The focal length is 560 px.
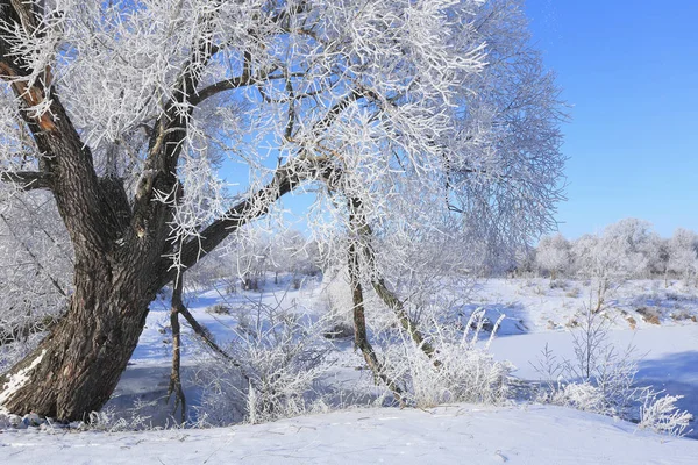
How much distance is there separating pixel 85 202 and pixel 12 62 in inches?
50.7

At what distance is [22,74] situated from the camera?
15.5ft

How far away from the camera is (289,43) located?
169 inches

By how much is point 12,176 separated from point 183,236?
2019mm

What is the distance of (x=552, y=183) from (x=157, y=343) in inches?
515

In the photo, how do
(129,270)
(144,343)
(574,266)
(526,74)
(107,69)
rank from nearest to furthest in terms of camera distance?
(107,69) → (129,270) → (526,74) → (144,343) → (574,266)

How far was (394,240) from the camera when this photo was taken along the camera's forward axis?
539 centimetres

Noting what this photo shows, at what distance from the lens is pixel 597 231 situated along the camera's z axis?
4228 cm

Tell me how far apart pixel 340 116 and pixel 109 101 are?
1722 mm

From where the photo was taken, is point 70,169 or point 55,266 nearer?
point 70,169

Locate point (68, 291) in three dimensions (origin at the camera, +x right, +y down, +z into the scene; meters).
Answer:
(-3.72, 0.78, 7.44)

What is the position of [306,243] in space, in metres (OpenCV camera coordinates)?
(-0.30, 0.08, 4.00)

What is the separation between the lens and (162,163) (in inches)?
191

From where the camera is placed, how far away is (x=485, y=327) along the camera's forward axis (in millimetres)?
19656

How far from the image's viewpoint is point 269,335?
6.53 meters

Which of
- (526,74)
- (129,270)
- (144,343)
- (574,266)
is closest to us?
(129,270)

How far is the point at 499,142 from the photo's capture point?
6.28 metres

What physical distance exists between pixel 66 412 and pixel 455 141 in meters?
3.99

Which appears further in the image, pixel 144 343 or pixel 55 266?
pixel 144 343

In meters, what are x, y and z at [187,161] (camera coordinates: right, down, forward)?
(-1.30, -0.58, 4.55)

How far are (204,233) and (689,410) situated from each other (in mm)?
9885

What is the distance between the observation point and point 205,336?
22.4ft
